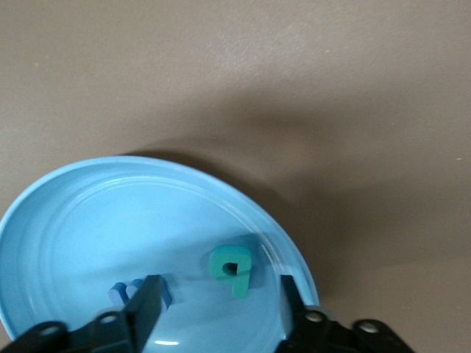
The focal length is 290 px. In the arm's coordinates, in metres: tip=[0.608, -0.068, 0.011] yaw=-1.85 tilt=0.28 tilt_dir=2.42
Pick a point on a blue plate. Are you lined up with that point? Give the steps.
Blue plate: at (101, 222)
Spot straight below the gripper: (221, 280)
Gap right in the image ≈ -0.074 m
Gap up in the image ≈ 0.033 m
Image right, in the arm's axes = (cos(yaw), sin(yaw)) = (cos(-1.85), sin(-1.85)) = (-0.276, -0.961)
Image up, in the arm's axes = (-sin(yaw), cos(yaw)) = (0.961, -0.276)
Move = gap right * image right + gap up * image up = -0.074 * (-0.276, -0.961) + 0.033 * (0.961, -0.276) = (0.052, 0.062) m
New position = tip + move = (0.608, -0.068) + (0.052, 0.062) = (0.660, -0.006) m
Distance to move = sqrt(0.052^2 + 0.062^2) = 0.081 m
Lined up (within 0.02 m)? 0.081 >= 0.02, so no
